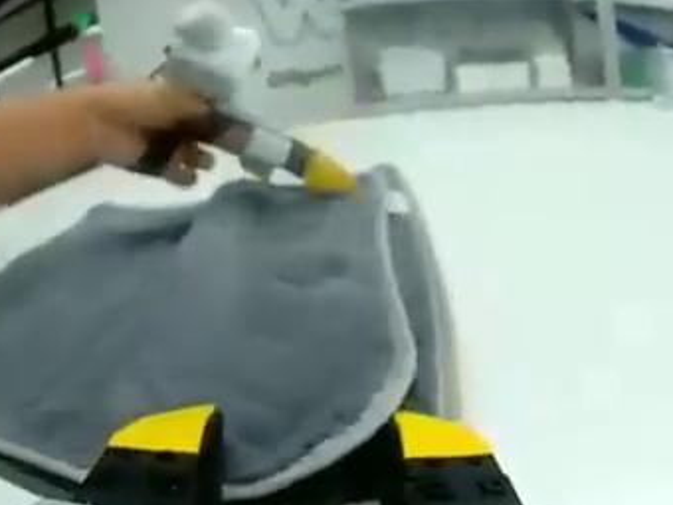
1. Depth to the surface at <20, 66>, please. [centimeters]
Maybe 298 centimeters.
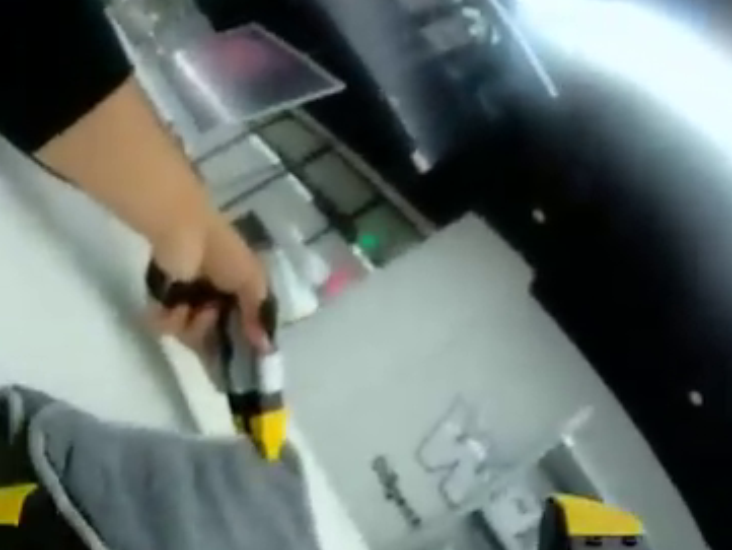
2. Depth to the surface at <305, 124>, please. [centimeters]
Maybe 496 centimeters.
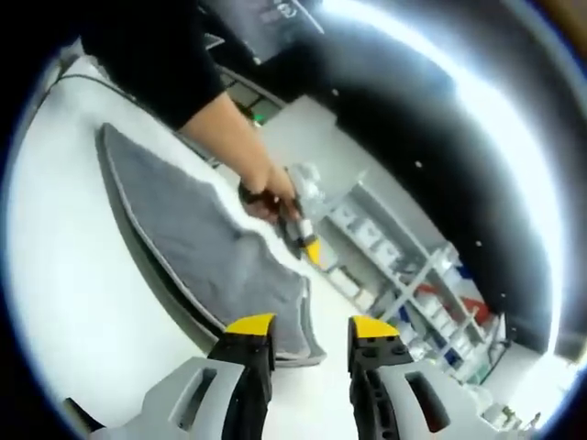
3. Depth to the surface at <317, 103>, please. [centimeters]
Maybe 281 centimeters.
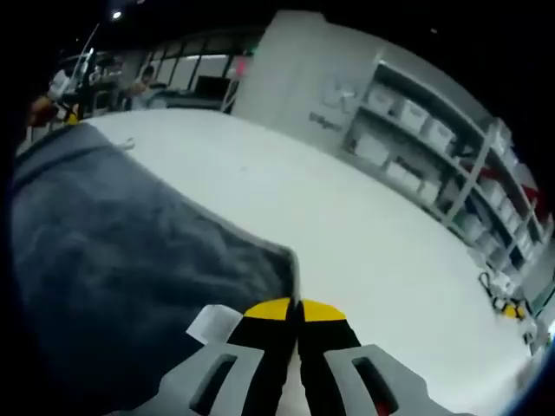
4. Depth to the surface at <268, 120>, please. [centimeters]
Maybe 234 centimeters.
